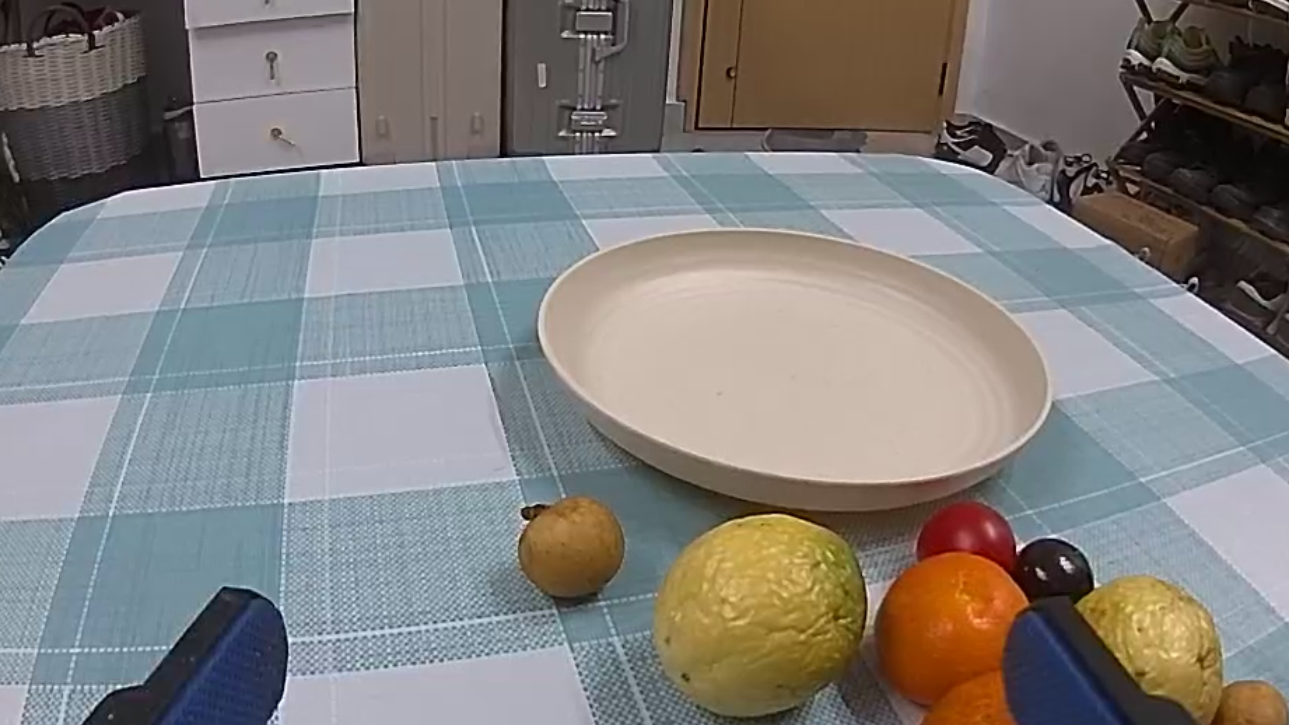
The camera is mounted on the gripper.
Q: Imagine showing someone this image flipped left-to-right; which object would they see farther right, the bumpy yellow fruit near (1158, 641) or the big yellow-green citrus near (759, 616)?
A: the big yellow-green citrus
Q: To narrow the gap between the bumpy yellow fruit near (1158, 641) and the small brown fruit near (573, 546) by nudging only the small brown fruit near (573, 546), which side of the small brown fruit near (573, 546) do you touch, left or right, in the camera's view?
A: left
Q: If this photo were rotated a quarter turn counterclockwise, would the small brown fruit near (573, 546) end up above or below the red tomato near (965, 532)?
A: below
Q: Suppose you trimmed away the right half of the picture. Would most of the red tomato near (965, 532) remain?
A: no
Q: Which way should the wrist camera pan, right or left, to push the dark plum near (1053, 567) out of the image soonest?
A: left
